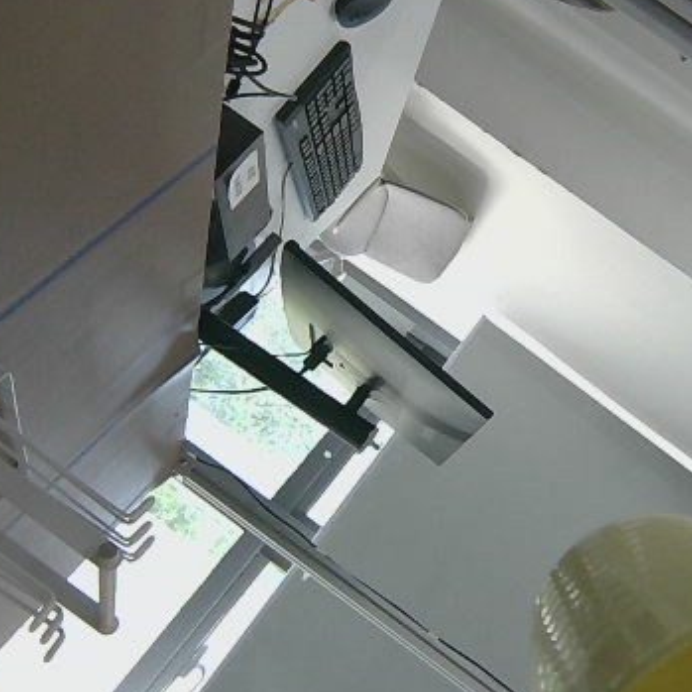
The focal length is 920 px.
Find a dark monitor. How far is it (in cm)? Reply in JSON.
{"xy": [427, 405], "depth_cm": 116.5}
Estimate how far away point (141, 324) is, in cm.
93.1
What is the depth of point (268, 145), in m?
1.225
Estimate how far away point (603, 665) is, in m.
0.161
